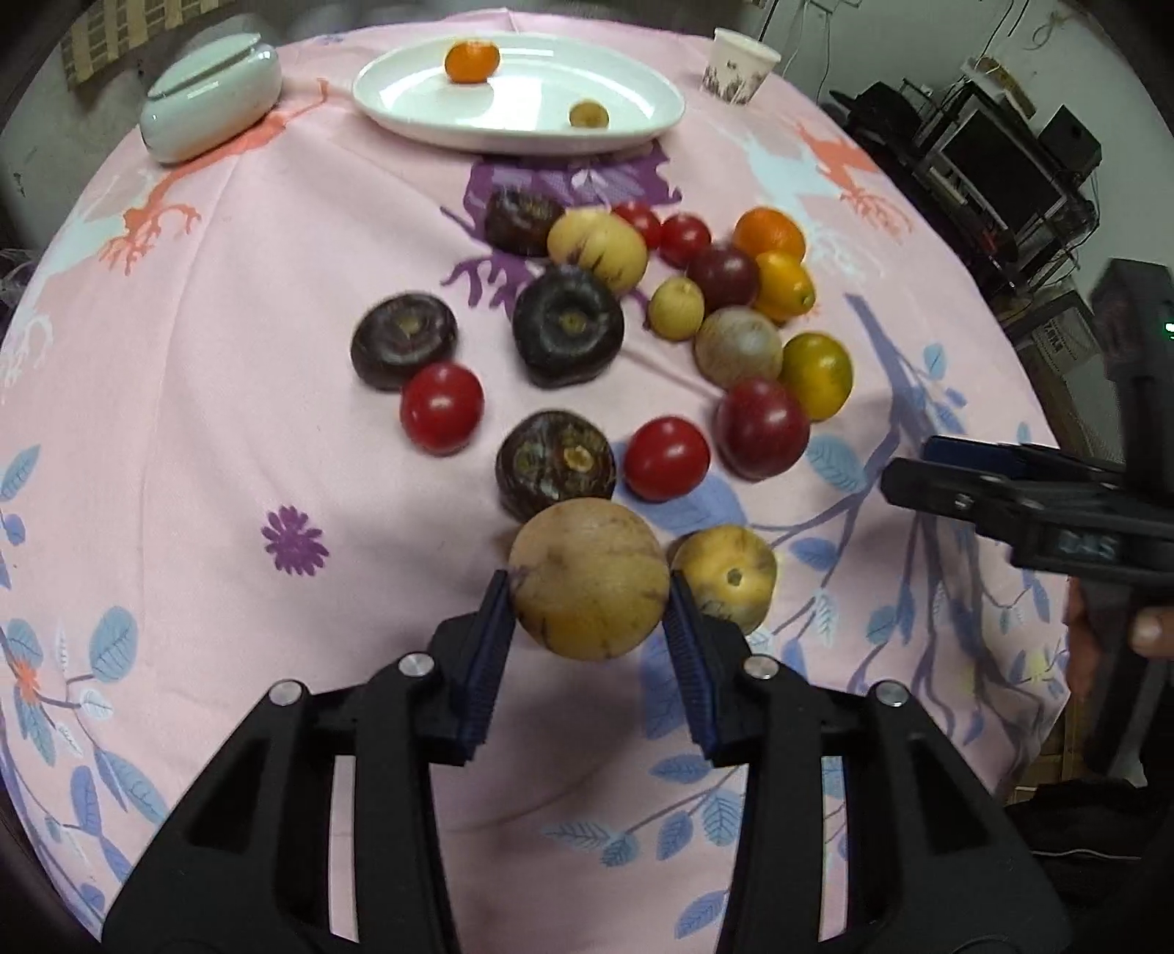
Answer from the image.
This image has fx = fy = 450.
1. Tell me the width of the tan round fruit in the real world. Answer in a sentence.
I'd estimate 3.8 cm.
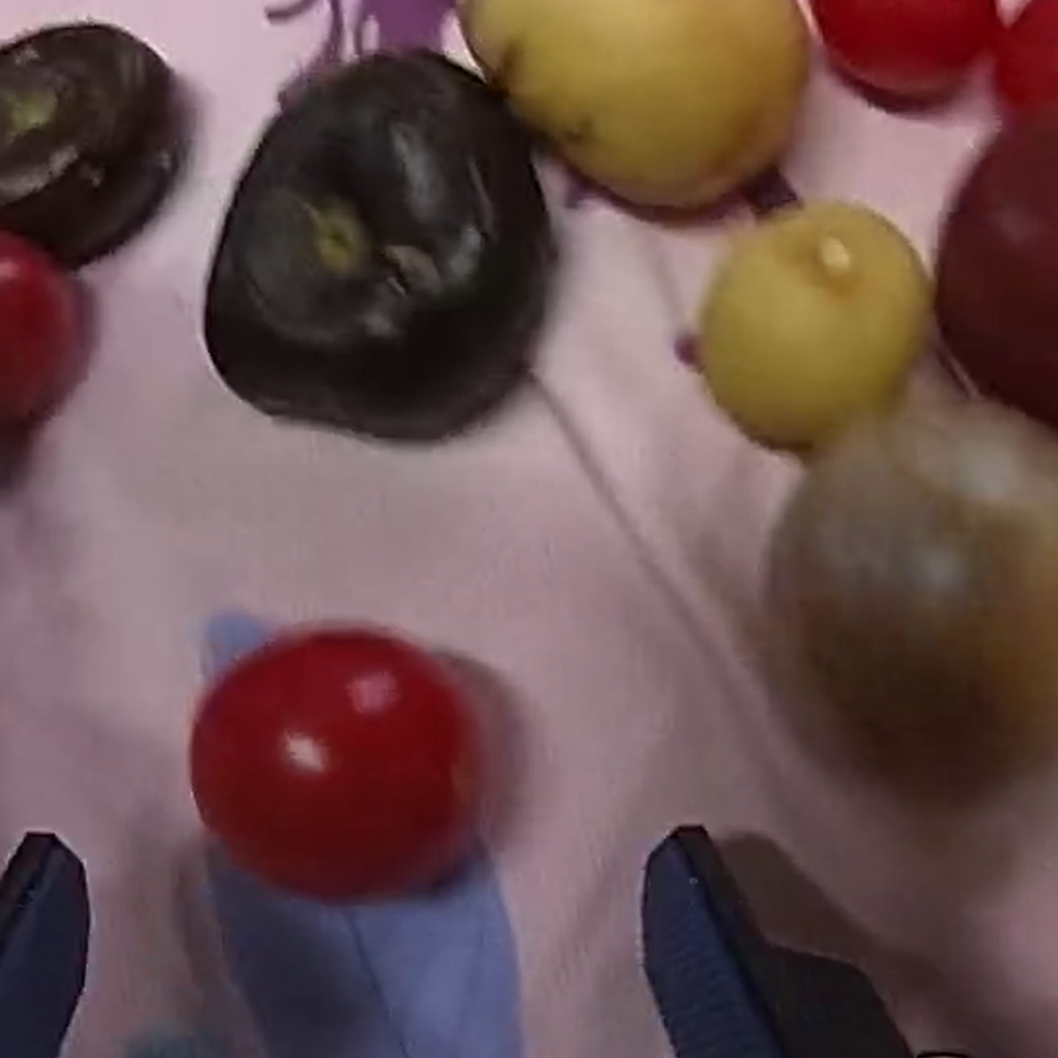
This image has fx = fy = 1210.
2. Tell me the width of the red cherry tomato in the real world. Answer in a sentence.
I'd estimate 3.1 cm.
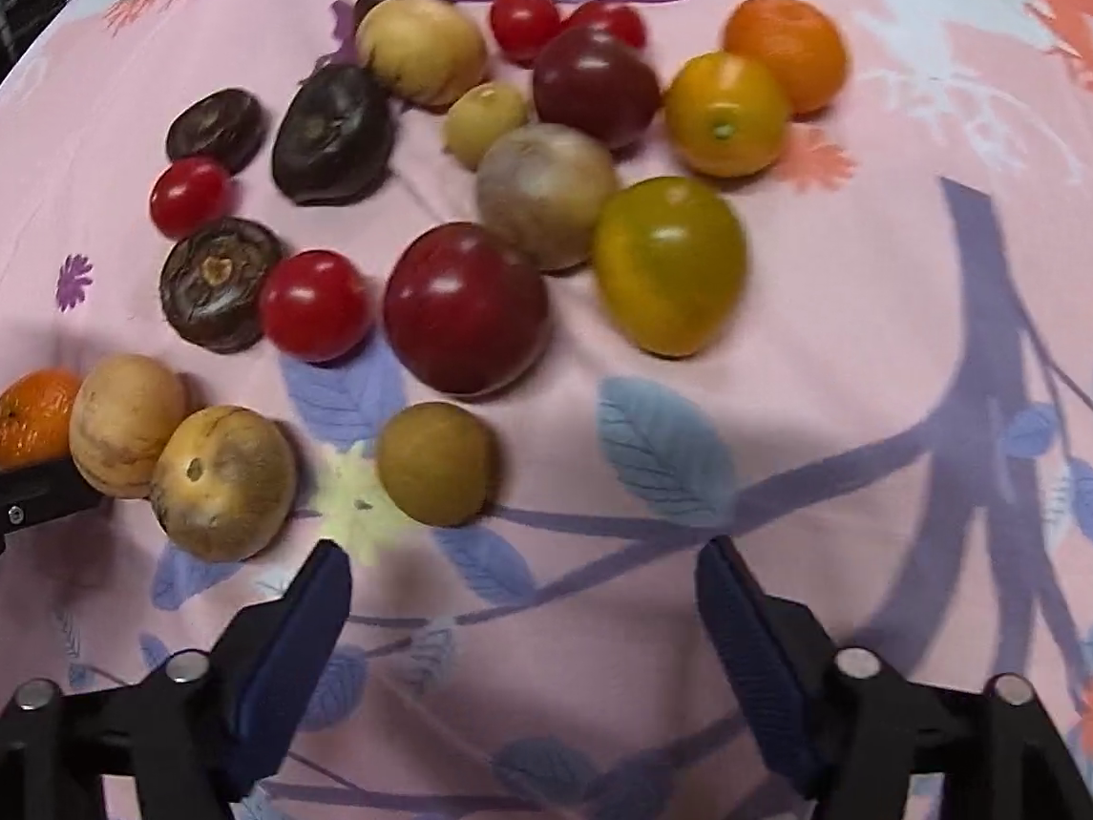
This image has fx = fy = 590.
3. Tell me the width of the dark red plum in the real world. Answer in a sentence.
I'd estimate 4.0 cm.
